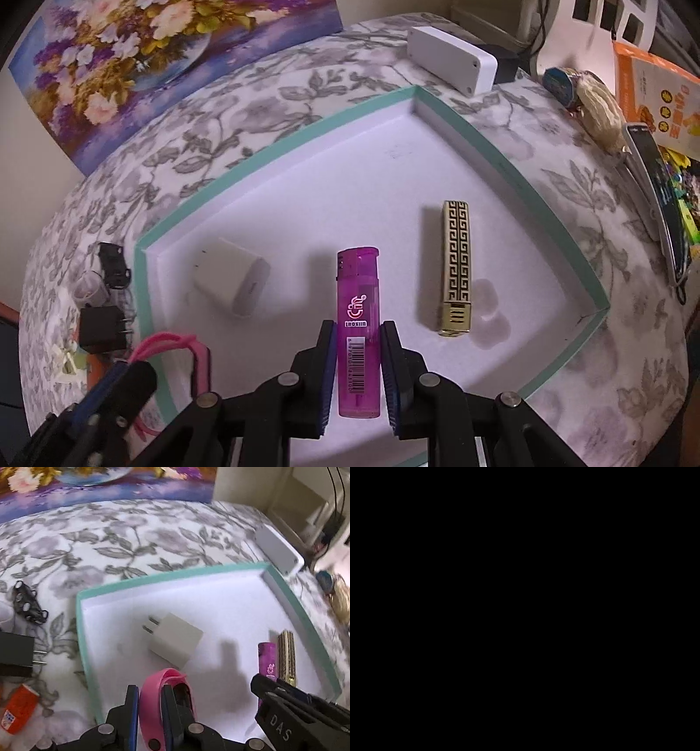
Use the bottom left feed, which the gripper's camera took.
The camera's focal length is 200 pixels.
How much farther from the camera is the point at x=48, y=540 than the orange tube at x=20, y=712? The point at x=48, y=540 sits 5.9 inches further back.
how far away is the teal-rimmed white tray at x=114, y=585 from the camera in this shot 8.4 inches, roughly.
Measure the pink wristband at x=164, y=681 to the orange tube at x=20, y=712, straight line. Around 5.7 inches, point to point.
